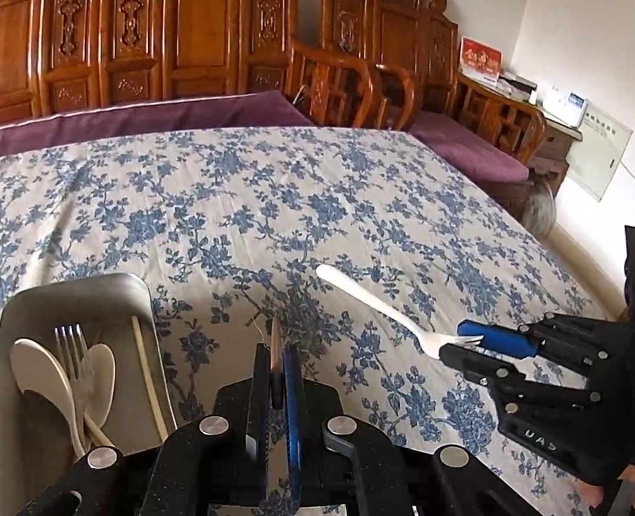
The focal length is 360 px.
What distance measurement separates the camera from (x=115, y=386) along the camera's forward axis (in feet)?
0.745

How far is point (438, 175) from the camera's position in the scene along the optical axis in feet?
2.111

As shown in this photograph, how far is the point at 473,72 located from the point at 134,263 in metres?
1.797

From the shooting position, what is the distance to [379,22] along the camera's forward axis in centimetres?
124.4

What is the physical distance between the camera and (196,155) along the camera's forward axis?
0.526m

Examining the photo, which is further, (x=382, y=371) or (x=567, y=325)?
(x=382, y=371)

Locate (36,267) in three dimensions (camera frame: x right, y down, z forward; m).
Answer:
(-0.290, 0.008, 0.291)

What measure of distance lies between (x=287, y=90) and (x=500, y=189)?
0.838 m

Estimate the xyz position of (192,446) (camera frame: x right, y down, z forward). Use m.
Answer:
(-0.026, 0.041, 0.067)

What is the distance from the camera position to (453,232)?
1.618 ft

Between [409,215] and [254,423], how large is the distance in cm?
46.0

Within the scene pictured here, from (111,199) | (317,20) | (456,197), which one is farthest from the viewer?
(317,20)

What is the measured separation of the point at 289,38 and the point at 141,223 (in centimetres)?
108.7

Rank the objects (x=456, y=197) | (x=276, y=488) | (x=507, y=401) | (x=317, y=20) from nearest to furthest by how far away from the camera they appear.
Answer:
(x=507, y=401) < (x=276, y=488) < (x=456, y=197) < (x=317, y=20)

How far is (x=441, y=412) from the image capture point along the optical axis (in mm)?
271

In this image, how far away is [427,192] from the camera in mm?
574

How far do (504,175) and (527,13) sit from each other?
134.0 centimetres

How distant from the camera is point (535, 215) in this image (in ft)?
5.308

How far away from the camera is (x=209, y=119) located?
93.8 cm

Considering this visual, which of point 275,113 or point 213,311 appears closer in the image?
point 213,311

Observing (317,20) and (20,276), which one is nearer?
(20,276)

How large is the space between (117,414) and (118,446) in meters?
0.026

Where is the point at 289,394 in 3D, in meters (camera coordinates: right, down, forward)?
(-0.007, 0.037, 0.092)
